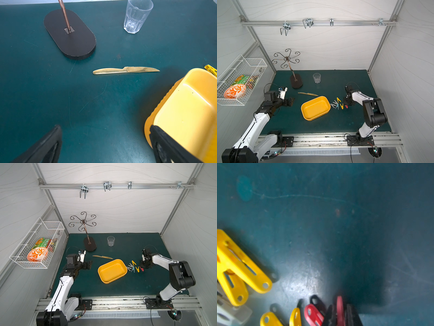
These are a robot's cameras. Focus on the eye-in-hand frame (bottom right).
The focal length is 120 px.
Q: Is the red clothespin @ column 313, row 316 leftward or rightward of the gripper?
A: Left.
